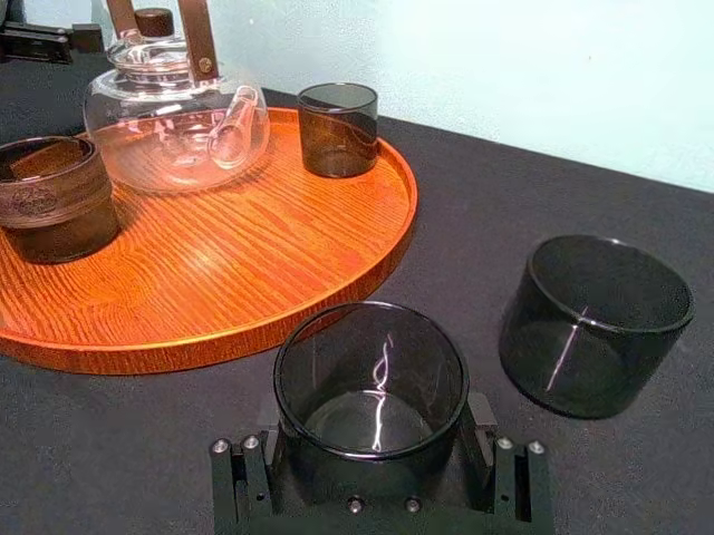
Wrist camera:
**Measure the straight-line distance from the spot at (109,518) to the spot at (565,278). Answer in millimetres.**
227

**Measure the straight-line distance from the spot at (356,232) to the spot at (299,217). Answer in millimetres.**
46

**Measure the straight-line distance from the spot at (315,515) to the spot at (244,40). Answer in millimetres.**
596

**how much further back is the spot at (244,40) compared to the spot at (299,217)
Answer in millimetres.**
244

